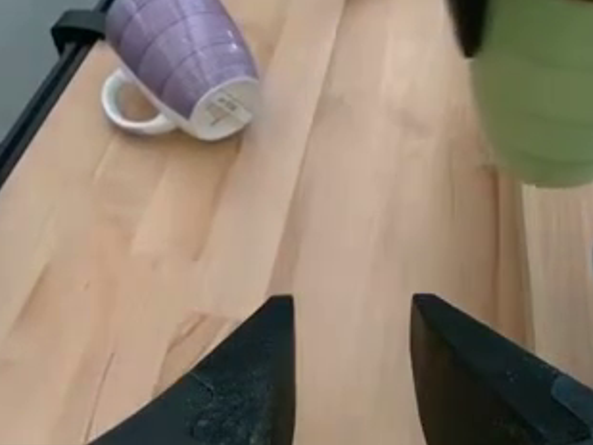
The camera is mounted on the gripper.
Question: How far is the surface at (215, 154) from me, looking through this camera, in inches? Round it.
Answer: 18 inches or so.

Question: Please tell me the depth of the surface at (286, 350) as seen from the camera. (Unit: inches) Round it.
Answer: I'd say 3 inches.

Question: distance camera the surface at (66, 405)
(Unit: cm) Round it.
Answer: Its depth is about 33 centimetres.

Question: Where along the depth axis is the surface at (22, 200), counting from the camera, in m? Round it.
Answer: It's roughly 0.42 metres from the lens.

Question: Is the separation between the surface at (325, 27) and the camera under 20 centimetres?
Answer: No

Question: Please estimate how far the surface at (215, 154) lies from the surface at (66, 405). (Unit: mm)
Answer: 197 millimetres or so.

